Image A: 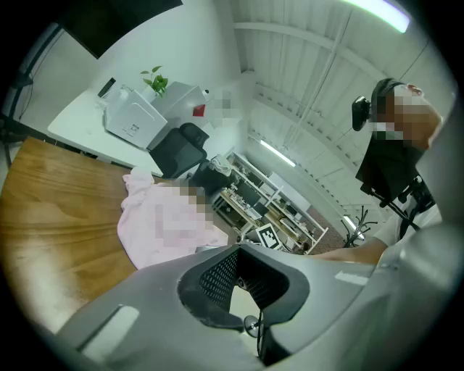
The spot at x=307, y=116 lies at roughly 1.6 m from the camera.
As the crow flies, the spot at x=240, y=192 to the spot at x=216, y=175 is 1.4 m.
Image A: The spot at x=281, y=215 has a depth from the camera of 3.0 m.
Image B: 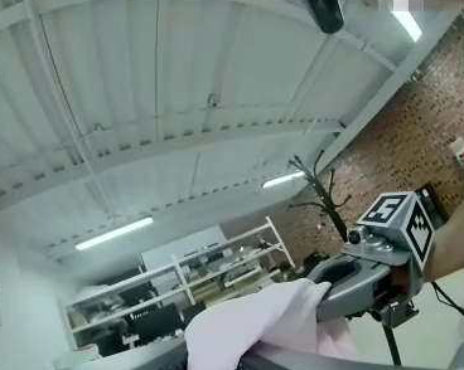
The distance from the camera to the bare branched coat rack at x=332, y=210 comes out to 1.0 m.
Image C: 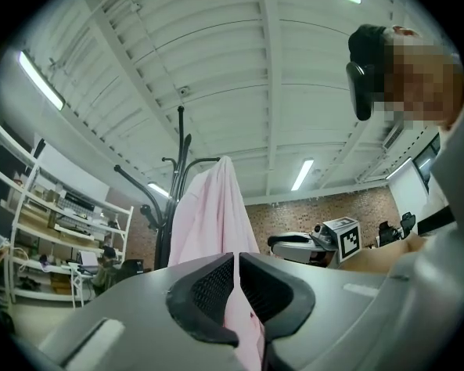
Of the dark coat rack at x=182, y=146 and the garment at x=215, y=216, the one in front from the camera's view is the garment.
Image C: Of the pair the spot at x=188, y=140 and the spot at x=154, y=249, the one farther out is the spot at x=154, y=249.
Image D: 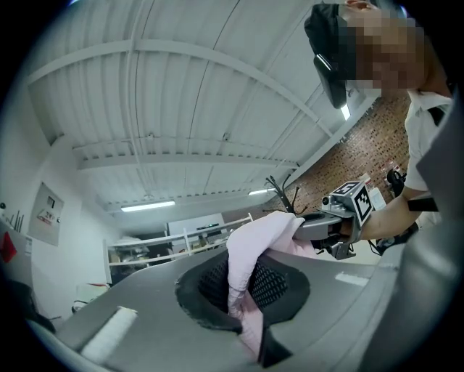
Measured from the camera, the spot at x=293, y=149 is 2.8 m away.
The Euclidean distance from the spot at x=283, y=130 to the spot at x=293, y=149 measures 1.0 m.
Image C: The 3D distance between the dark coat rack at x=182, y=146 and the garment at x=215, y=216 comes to 0.3 m.
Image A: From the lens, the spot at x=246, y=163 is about 3.5 m away.
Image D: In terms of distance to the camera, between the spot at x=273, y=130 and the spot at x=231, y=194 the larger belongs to the spot at x=231, y=194.
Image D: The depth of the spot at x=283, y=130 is 2.0 m.
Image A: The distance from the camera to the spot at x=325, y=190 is 2.9 m.
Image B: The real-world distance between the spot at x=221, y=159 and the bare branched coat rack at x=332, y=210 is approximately 2.1 m.
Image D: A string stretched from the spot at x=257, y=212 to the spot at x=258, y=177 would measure 2.7 m.
